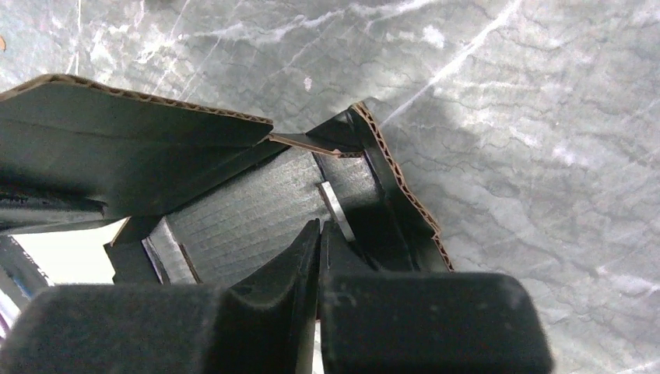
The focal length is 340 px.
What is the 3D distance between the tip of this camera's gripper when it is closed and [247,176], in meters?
0.053

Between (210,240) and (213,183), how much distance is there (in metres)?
0.052

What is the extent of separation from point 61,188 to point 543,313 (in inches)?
7.19

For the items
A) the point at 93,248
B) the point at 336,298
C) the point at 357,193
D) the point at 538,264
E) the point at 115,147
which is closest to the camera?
the point at 336,298

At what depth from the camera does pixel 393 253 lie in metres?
0.144

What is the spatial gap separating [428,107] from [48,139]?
0.385 feet

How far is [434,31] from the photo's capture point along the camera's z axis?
0.382 feet

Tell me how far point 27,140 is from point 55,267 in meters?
0.348

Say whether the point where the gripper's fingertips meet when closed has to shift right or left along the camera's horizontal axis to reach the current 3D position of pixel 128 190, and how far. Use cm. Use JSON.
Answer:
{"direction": "left", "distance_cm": 8.0}

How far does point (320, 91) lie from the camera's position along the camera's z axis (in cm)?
14.4

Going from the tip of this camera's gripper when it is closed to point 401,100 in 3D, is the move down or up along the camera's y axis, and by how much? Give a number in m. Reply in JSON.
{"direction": "up", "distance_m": 0.051}

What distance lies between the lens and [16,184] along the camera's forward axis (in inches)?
4.26

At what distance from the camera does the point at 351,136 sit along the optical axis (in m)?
0.140

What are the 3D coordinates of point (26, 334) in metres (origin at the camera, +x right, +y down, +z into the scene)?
(-0.028, 0.014, 0.031)

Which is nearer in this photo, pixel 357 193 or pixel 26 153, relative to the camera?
pixel 26 153

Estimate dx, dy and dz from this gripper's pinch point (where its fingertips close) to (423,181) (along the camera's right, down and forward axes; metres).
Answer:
(0.041, -0.020, -0.015)

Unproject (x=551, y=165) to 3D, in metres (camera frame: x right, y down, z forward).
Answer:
(0.072, -0.007, 0.112)

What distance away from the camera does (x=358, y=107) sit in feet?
0.443

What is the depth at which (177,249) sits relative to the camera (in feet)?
0.727

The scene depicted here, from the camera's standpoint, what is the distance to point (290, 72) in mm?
148

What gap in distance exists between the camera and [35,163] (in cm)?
9.8

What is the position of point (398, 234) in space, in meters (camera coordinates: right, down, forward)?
(0.026, 0.020, 0.142)

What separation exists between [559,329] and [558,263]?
27mm

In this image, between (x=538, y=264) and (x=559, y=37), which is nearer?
(x=559, y=37)

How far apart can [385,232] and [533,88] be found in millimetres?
76

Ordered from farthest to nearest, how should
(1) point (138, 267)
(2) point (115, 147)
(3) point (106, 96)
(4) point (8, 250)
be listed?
(4) point (8, 250)
(1) point (138, 267)
(2) point (115, 147)
(3) point (106, 96)

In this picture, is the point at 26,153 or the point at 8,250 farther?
the point at 8,250
